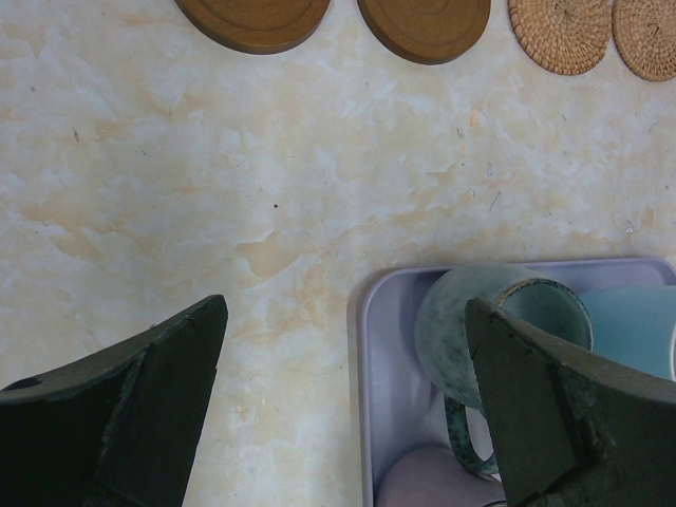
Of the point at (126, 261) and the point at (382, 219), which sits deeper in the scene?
The more distant is the point at (382, 219).
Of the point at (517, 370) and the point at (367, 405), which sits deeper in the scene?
The more distant is the point at (367, 405).
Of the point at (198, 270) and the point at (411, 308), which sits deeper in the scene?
The more distant is the point at (411, 308).
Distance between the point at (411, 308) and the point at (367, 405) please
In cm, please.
I get 7 cm.
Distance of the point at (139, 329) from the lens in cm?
25 cm, roughly.
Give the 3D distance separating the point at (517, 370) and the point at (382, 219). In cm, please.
About 21 cm, straight-line.
